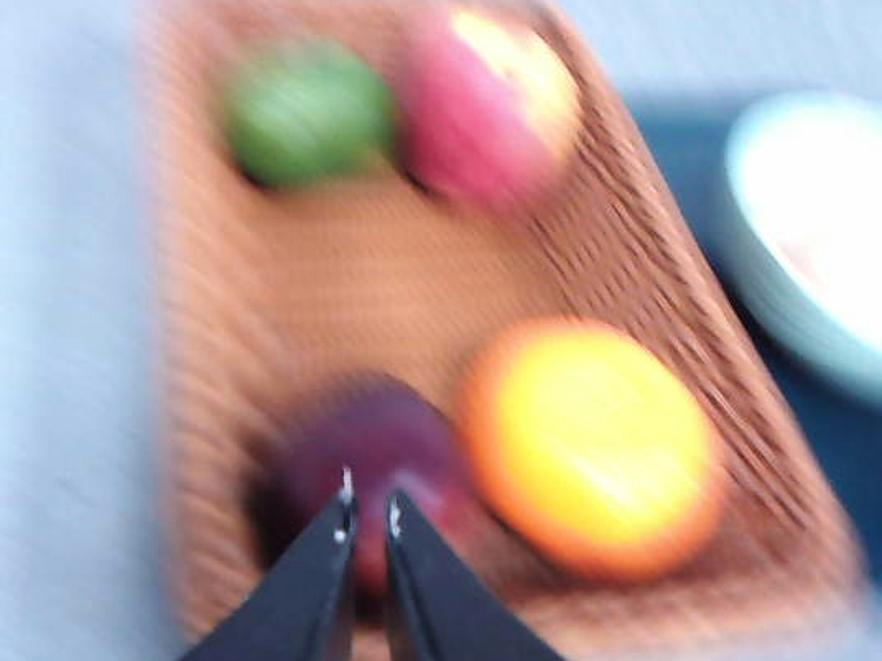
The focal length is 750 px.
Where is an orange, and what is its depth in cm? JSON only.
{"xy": [594, 451], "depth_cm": 22.5}
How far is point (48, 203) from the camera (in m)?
0.346
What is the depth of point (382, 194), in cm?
35.9
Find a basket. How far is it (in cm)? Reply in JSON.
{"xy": [295, 288], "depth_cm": 32.1}
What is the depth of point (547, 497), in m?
0.226
